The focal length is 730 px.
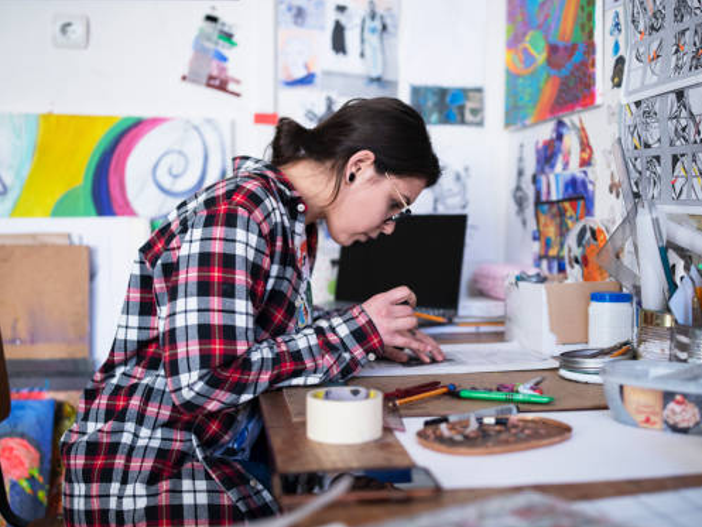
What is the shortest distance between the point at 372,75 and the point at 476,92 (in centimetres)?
30

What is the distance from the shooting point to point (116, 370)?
1.14 m

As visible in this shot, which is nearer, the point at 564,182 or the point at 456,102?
the point at 564,182

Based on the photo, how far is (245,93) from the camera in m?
2.03

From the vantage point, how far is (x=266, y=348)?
3.41 ft

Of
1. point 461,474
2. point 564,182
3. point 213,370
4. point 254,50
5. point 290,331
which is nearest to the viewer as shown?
point 461,474

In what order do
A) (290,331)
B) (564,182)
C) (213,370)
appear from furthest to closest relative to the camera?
(564,182)
(290,331)
(213,370)

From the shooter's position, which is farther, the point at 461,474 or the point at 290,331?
the point at 290,331

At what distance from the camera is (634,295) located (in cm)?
124

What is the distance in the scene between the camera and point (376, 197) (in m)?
1.23

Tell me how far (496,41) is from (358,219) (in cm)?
105

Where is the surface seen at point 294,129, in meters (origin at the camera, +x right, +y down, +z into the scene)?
(-0.10, -0.24, 1.29)

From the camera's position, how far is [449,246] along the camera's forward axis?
1.77m

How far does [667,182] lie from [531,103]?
0.68m

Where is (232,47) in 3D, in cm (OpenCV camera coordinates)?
(-32, -59, 201)

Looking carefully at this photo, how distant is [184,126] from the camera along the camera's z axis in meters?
2.01

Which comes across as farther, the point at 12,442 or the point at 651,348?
the point at 12,442

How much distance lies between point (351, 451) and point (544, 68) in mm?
1276

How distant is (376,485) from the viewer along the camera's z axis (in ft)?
2.93

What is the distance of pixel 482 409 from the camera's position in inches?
37.8

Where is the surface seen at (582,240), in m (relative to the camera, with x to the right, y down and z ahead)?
(0.49, -0.05, 1.54)

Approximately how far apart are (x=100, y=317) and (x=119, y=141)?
48 cm

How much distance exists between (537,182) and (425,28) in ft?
1.84
